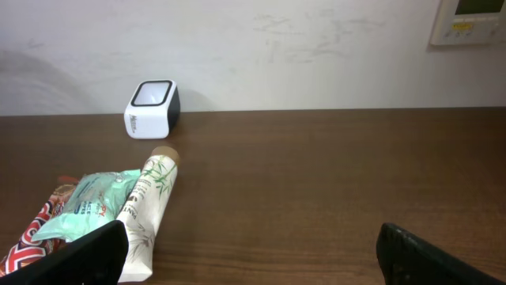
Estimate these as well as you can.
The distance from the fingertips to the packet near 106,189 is 29.5 centimetres.
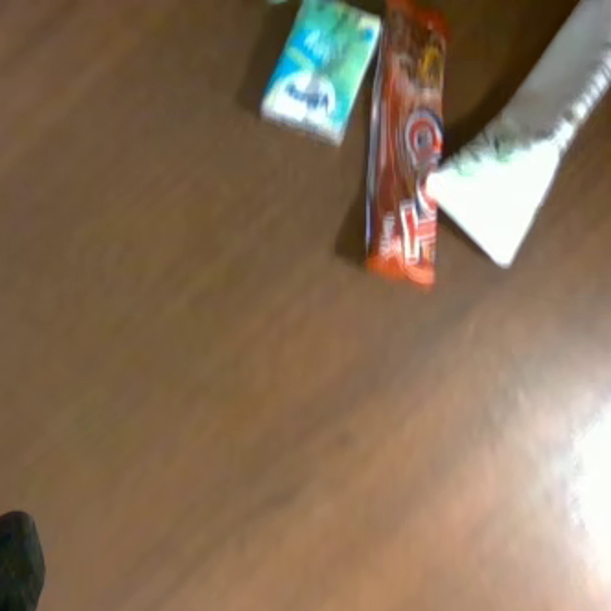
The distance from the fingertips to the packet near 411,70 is 34.2 centimetres.
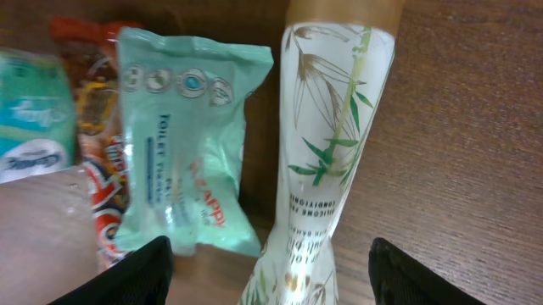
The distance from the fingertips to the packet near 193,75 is 8.5 centimetres.
